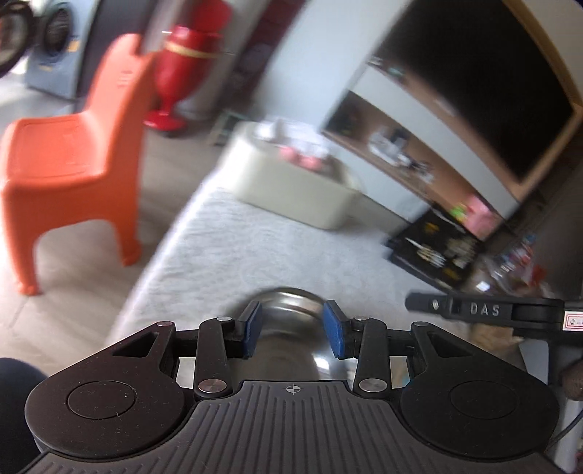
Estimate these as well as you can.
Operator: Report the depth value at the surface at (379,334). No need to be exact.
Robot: 9 cm
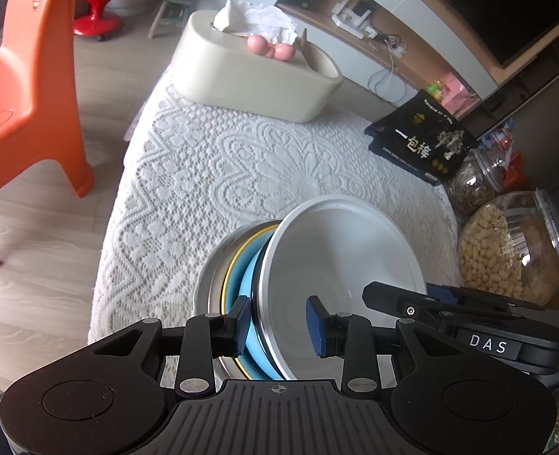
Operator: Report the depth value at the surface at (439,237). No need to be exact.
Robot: 52 cm
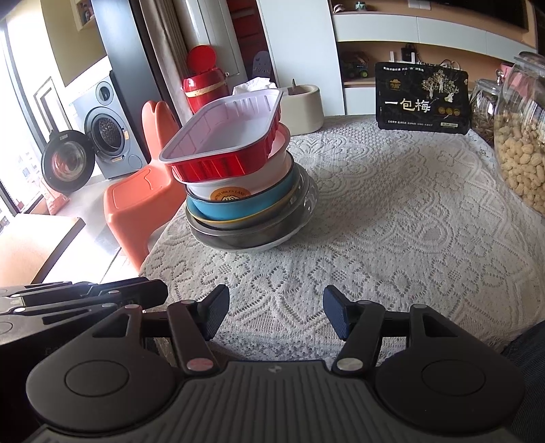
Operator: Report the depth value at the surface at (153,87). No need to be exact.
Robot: 127 cm
